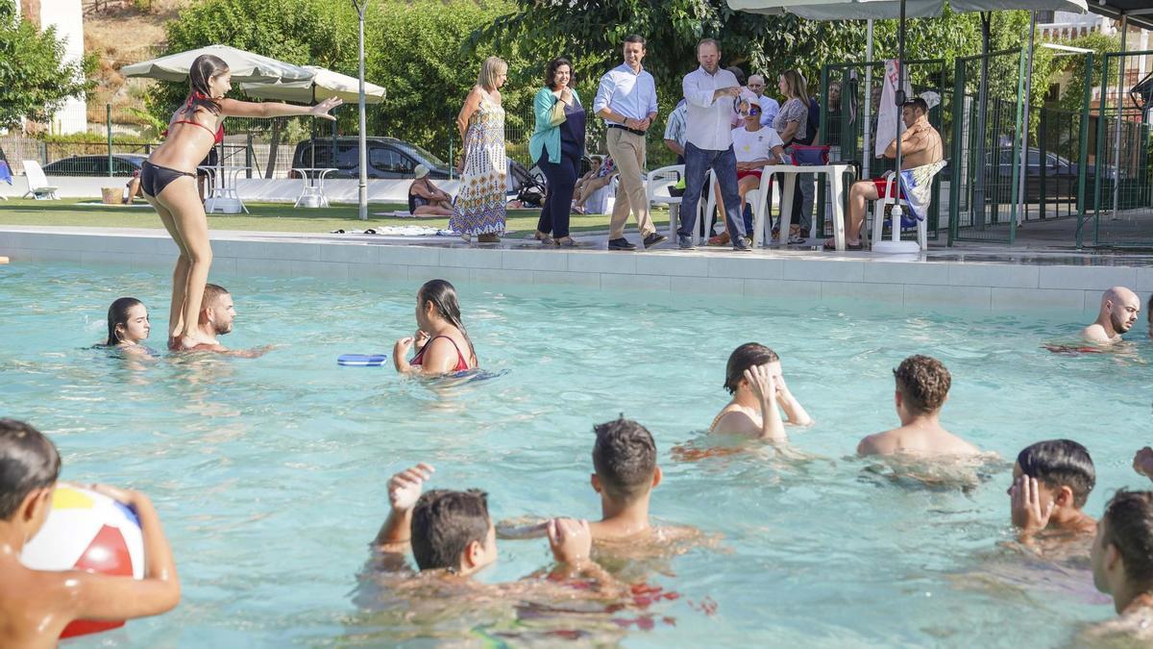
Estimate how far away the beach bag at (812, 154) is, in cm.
1271.1
